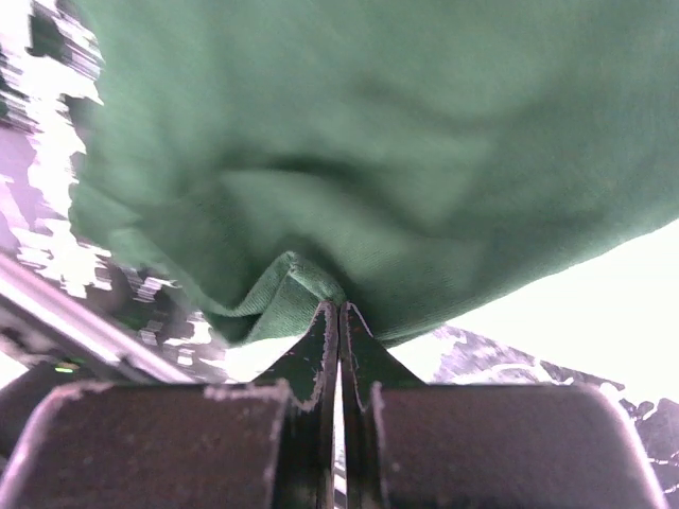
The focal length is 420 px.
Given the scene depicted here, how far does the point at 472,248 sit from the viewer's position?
14.1cm

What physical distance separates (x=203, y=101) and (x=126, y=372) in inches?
9.21

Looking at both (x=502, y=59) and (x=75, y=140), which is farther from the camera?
(x=75, y=140)

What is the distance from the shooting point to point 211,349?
262 mm

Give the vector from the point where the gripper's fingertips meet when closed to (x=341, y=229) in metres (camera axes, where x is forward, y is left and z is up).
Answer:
(0.003, -0.001, 0.030)

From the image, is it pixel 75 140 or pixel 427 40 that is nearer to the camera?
pixel 427 40

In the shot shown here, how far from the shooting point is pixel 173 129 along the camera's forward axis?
0.18m

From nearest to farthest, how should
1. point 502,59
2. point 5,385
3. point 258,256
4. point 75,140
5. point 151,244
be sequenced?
point 502,59, point 258,256, point 151,244, point 75,140, point 5,385

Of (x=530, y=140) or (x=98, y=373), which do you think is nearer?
(x=530, y=140)

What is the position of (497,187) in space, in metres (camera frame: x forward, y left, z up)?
(0.134, -0.050, 0.023)

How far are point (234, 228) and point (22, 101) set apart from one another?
5.98 inches

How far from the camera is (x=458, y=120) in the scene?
132 millimetres

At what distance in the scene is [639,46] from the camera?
102mm

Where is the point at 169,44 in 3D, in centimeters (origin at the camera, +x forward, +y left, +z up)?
(16.0, 6.8, 8.4)

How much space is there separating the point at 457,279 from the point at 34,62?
0.23m

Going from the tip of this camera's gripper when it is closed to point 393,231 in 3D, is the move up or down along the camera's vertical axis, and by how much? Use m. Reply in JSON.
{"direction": "up", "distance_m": 0.029}

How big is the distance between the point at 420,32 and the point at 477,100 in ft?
0.09

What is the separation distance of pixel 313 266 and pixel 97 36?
0.13 metres

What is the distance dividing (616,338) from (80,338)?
1.140 feet

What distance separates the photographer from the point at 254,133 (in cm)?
16.7

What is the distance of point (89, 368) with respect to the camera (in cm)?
31.6

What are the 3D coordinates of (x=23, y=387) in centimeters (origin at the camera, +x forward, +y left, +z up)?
(27.2, 21.2, -8.5)

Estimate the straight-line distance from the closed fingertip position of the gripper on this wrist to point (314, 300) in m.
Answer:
0.01

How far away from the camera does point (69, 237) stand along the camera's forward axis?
264 mm

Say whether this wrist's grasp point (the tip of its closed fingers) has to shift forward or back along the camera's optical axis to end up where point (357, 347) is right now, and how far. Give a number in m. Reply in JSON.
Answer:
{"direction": "back", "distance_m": 0.051}

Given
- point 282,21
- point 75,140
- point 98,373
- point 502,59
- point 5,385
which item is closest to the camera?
point 502,59

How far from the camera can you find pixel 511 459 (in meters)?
0.03
